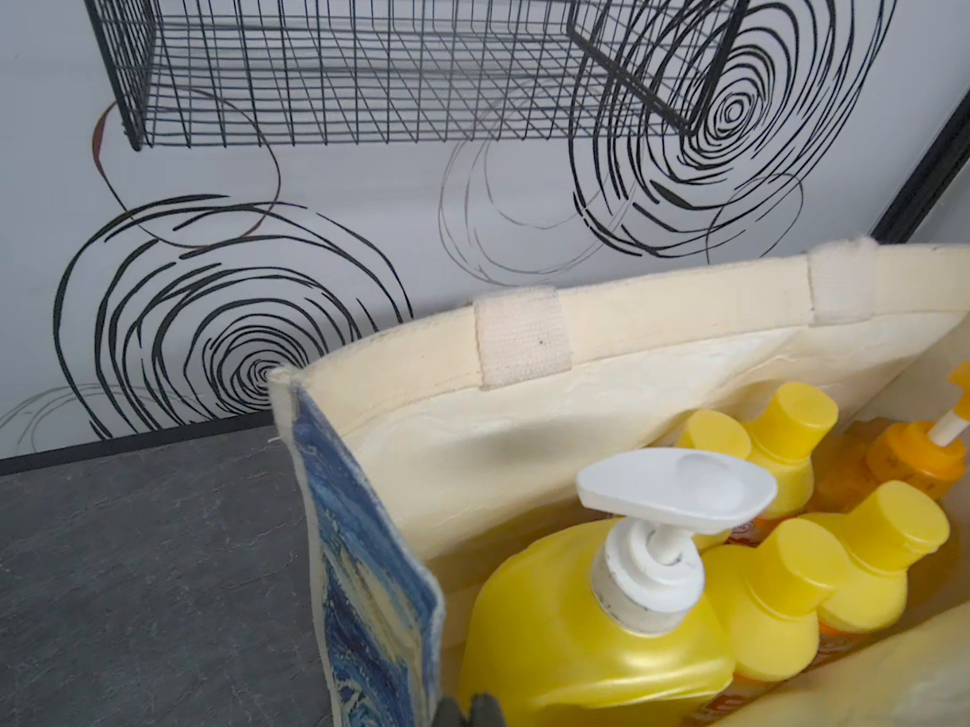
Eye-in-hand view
Would nudging the camera rightward bring the white pump closer to the middle of the view? yes
If the white pump were in the middle of the frame, which direction, right or left, would the camera turn to put the yellow pump bottle seen at (885, 449) there instead? right
Does reaching the white pump with the camera take a longer move than reaching the yellow pump bottle seen at (885, 449)? no
Starting at the camera, which would the arm touch after the shorter straight move, the yellow pump bottle seen at (885, 449) or the white pump? the white pump
If you stood beside the camera facing the same way as the lens, which side is the yellow pump bottle seen at (885, 449) on, left or right? right
